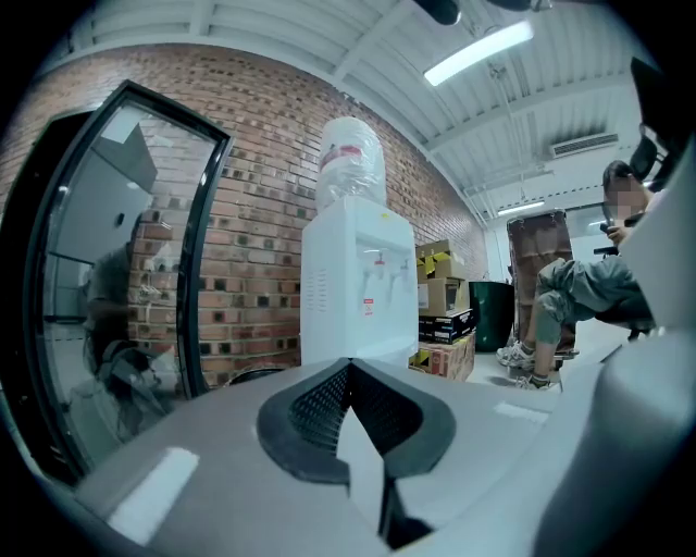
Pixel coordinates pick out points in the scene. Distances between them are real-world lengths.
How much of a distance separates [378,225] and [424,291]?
2.290 feet

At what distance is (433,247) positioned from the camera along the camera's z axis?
0.931 metres

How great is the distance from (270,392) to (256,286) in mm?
622

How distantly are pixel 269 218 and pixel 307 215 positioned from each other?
0.184m

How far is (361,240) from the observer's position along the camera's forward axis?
395mm

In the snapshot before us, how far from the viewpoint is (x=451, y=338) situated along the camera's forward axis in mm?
803

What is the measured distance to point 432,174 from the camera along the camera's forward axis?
190.6cm

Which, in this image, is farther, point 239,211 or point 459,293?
point 459,293

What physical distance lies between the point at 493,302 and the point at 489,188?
318.6 centimetres

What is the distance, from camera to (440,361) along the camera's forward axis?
2.237 ft

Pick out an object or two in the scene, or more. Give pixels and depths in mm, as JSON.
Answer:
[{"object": "dispenser", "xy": [352, 294], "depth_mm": 363}]

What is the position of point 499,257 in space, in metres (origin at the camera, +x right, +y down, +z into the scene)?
(4.163, -0.569, 3.523)

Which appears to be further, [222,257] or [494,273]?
[494,273]

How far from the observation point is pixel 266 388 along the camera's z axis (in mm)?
67

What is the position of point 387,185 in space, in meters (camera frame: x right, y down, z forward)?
(0.321, -0.742, 1.192)

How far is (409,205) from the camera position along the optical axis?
1.362 metres

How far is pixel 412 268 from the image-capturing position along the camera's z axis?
1.669 feet

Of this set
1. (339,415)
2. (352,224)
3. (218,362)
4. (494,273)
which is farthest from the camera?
(494,273)
